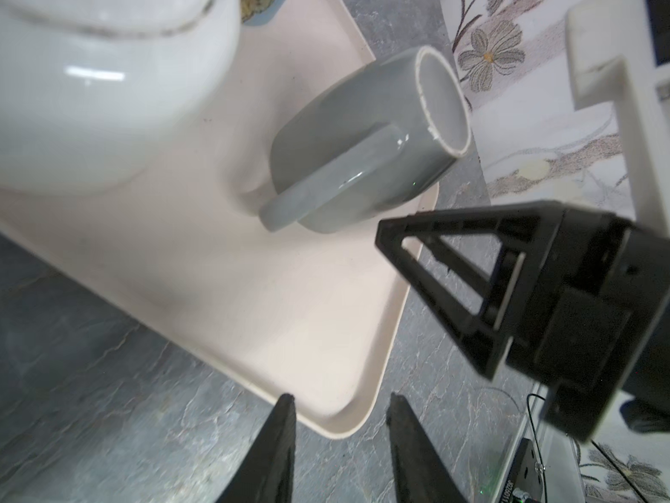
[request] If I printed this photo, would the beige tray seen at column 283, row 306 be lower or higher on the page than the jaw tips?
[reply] higher
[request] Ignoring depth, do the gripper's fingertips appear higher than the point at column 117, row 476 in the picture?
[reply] yes
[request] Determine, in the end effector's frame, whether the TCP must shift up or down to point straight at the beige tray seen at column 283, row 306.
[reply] down
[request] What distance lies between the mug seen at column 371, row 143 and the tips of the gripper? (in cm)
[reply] 9.8 centimetres
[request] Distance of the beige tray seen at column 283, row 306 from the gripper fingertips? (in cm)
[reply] 8.7 centimetres
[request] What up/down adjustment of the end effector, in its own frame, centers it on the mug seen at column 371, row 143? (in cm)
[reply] 6.8 centimetres up
